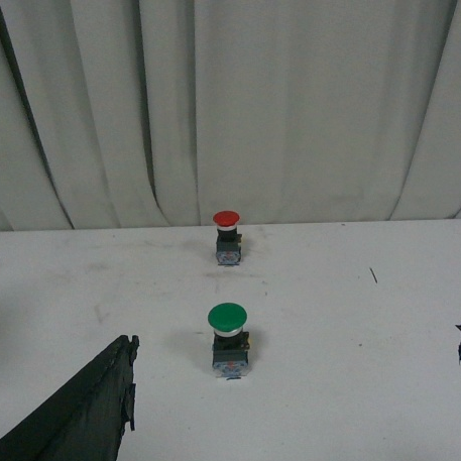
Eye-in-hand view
Horizontally, the green button located at 227,317 is offset from the gripper to the left.
Along the gripper's pointing direction, the green button located at 227,317 lies ahead of the fingertips by 9in.
